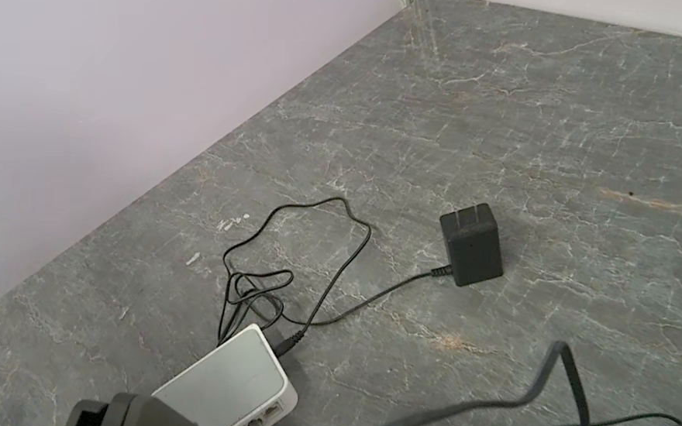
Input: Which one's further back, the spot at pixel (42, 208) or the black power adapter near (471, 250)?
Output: The spot at pixel (42, 208) lies farther out.
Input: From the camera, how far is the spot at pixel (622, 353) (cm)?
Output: About 33.9 cm.
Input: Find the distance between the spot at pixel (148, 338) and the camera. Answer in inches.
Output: It's roughly 18.1 in from the lens.
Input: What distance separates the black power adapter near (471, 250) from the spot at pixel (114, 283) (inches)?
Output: About 14.4 in, straight-line.
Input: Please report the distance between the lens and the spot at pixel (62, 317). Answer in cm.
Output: The camera is 51.7 cm from the spot at pixel (62, 317).
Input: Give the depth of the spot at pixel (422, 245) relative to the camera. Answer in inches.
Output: 17.5 in, roughly.
